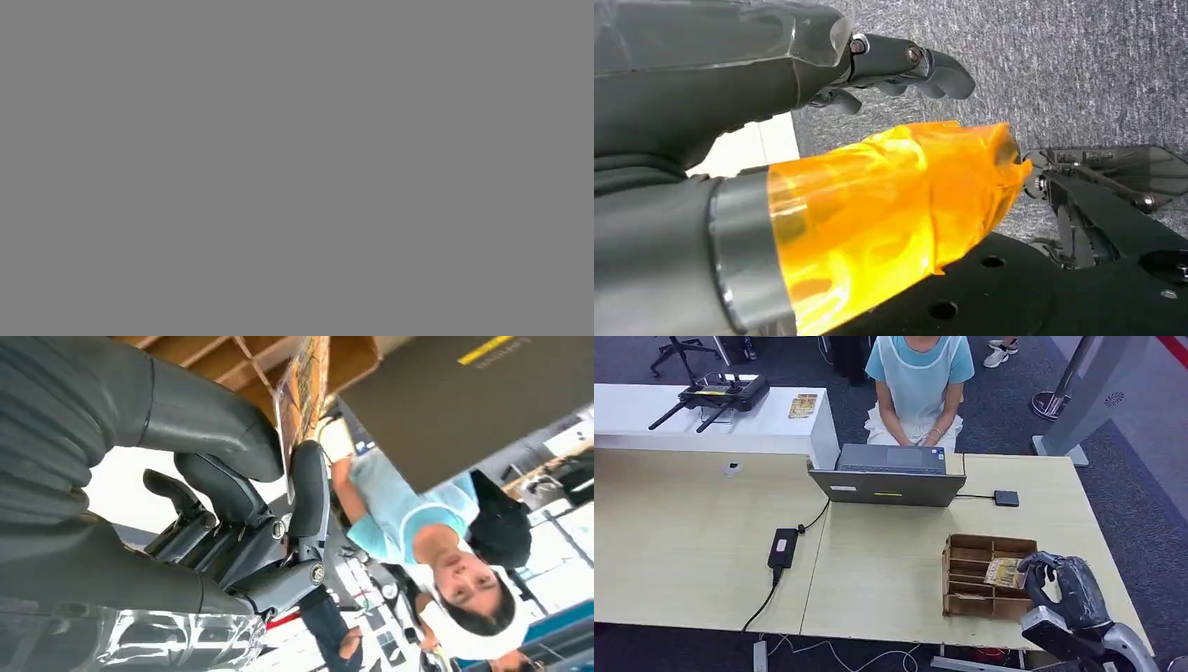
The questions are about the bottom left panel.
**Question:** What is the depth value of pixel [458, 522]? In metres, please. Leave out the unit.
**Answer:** 0.892

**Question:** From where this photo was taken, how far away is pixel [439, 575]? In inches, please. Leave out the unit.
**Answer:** 33.2

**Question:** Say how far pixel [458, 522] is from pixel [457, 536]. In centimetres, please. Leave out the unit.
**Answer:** 4.3

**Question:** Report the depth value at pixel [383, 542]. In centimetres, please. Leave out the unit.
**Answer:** 94.9

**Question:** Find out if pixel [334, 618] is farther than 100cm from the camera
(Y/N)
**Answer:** Y

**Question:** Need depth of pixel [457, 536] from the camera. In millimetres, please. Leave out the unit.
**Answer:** 875

